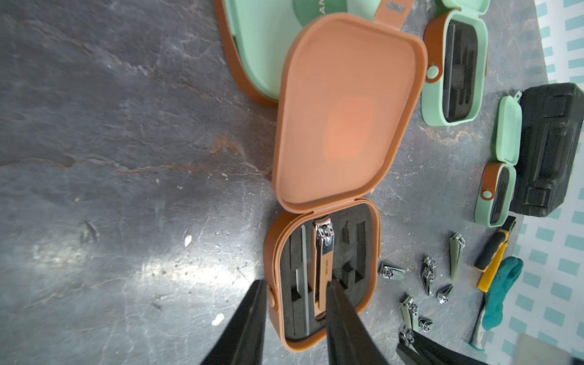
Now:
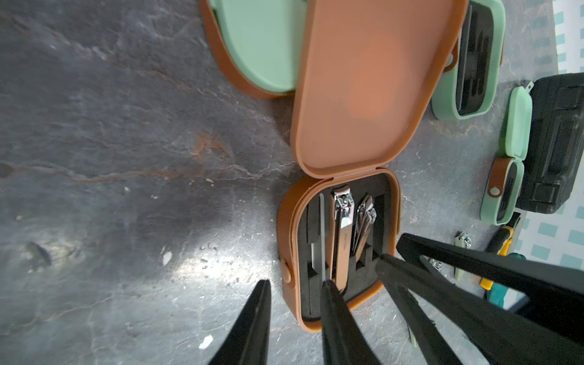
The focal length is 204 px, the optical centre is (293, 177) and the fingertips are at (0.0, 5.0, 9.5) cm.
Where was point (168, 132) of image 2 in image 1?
[192, 134]
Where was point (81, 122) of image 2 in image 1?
[126, 124]
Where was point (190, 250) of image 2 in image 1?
[207, 234]
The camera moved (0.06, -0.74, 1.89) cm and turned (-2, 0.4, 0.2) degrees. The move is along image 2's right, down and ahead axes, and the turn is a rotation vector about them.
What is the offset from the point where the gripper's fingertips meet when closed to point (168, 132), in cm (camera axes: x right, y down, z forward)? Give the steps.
Match in image 1: (192, 134)
Lens distortion: small
Without the rotation = (192, 134) rotated by (2, -0.4, -0.2) degrees = (189, 127)
Disparity in x = 189 - 168 = 21 px
Pixels from centre = 189 - 293 = -104 px
Depth = (focal length * move right - pixels from centre * move ahead) / disparity = (204 * 0.06 - (-104) * 1.89) / 21 = (12.24 - (-196.56)) / 21 = 208.8 / 21 = 9.9 cm
Right of the camera: about -6.1 cm
Down from the camera: about -2.0 cm
From the fingertips = (right, down, depth) - fingertips = (-6.1, -2.0, 9.9) - (0.0, 5.0, 9.5) = (-6.1, -7.0, 0.4) cm
Is that point where the fingertips would close? no
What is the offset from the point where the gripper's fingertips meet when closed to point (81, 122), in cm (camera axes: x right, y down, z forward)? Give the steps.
Match in image 1: (126, 124)
Lens distortion: small
Without the rotation = (126, 124) rotated by (2, -0.4, -0.2) degrees = (122, 117)
Disparity in x = 122 - 81 = 41 px
Pixels from centre = 122 - 293 = -171 px
Depth = (focal length * move right - pixels from centre * move ahead) / disparity = (204 * 0.06 - (-171) * 1.89) / 41 = (12.24 - (-323.19)) / 41 = 335.43 / 41 = 8.2 cm
Right of the camera = (x - centre x) * depth / focal length = (81 - 293) * 8.2 / 204 = -8.5 cm
Down from the camera = (y - centre y) * depth / focal length = (122 - 177) * 8.2 / 204 = -2.2 cm
From the fingertips = (right, down, depth) - fingertips = (-8.5, -2.2, 8.2) - (0.0, 5.0, 9.5) = (-8.5, -7.2, -1.3) cm
Is that point where the fingertips would close? no
